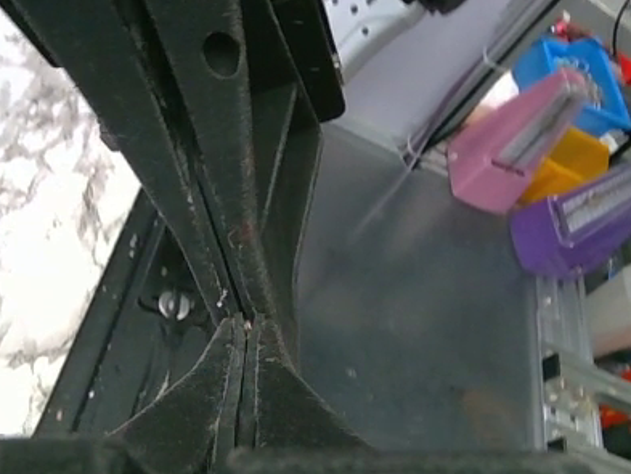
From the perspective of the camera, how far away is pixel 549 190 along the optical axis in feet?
3.001

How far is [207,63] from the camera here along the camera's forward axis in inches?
5.36

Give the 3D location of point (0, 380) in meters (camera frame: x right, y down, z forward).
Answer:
(-0.262, 0.119, 0.502)

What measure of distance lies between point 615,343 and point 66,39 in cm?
209.3

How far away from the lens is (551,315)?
851 mm

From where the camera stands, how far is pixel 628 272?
193.3 centimetres

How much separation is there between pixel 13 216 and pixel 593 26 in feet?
2.133

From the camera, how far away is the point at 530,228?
0.881 m

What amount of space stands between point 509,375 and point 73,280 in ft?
1.686

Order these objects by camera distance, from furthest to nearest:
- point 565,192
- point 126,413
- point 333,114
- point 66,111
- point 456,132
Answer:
1. point 456,132
2. point 565,192
3. point 66,111
4. point 126,413
5. point 333,114

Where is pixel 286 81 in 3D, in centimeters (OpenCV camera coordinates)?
(-0.8, -4.3, 17.3)

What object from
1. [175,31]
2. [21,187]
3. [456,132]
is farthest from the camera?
[456,132]

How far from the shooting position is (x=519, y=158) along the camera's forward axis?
2.787ft

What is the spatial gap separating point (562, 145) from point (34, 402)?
31.77 inches

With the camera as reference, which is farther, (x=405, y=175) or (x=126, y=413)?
(x=405, y=175)

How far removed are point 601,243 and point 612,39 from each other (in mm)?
268

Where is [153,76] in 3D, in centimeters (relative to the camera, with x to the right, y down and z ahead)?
(-3.6, -3.6, 13.9)

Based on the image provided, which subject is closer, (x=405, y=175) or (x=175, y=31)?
(x=175, y=31)

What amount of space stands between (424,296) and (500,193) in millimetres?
219

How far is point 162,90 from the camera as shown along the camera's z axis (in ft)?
0.463

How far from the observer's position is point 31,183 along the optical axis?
1.999 ft

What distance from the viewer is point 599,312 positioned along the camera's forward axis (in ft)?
6.392

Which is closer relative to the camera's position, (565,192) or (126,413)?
(126,413)
